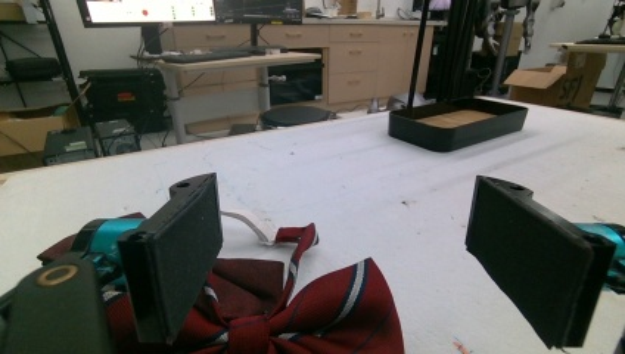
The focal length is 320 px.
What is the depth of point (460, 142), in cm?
38.1
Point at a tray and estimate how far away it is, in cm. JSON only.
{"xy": [431, 130], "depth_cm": 37.6}
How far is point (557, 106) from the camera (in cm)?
198.8
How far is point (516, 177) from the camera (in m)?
0.314
